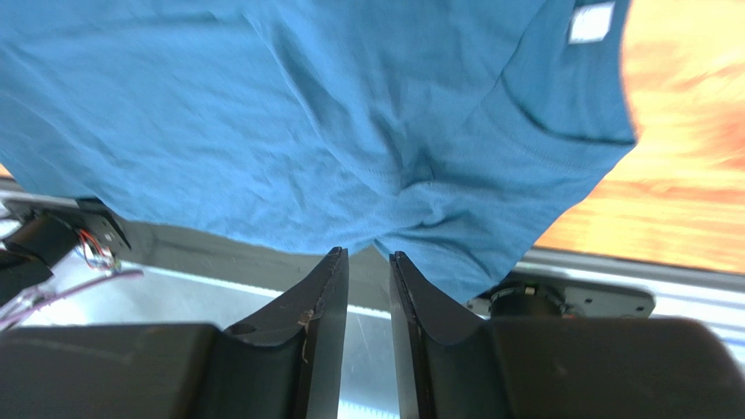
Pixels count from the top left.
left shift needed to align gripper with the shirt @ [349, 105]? Yes
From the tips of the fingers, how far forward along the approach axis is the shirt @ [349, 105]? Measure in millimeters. Approx. 158 mm
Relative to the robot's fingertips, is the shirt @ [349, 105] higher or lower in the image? Higher
